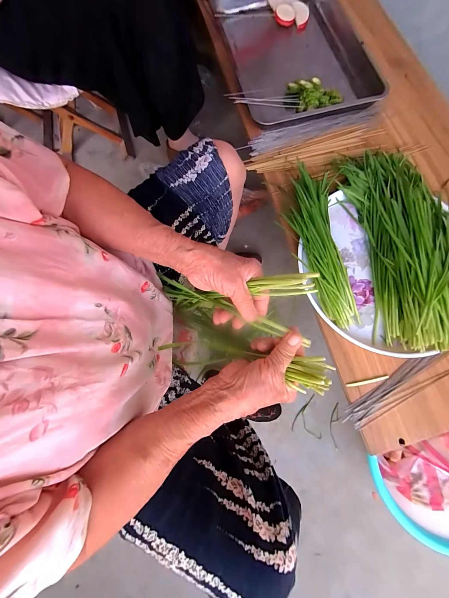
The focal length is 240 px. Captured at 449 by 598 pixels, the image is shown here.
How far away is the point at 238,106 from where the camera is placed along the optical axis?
53.6 centimetres

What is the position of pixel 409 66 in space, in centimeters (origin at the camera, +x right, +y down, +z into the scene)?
(47.0, -59.3, 55.5)

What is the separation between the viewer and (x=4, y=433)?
17.3cm

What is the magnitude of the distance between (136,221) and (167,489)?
34.3 centimetres

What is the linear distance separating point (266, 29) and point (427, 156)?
1.854 feet

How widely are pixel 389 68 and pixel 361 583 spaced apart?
131.6cm

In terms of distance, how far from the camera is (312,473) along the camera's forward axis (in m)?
0.687

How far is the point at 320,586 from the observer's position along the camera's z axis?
0.648m

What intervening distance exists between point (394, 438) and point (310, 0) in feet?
3.624

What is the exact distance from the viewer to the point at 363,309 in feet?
1.513

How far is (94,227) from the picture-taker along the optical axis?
0.942 feet

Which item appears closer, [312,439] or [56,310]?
[56,310]

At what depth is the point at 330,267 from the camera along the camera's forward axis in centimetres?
44.8

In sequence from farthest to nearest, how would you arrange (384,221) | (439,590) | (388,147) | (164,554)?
(439,590) > (388,147) > (384,221) > (164,554)

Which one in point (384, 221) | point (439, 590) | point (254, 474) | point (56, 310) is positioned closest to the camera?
point (56, 310)

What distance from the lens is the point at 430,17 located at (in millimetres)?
678

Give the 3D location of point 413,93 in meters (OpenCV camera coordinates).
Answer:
(0.474, -0.516, 0.551)

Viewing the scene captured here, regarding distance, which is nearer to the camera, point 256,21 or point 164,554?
point 164,554

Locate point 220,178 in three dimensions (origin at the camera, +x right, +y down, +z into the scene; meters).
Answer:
(-0.005, -0.203, 0.391)

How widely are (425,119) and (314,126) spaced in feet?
0.865

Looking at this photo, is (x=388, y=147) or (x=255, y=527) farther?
(x=388, y=147)

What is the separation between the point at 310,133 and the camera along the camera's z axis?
541 millimetres

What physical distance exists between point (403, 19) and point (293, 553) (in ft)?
4.620
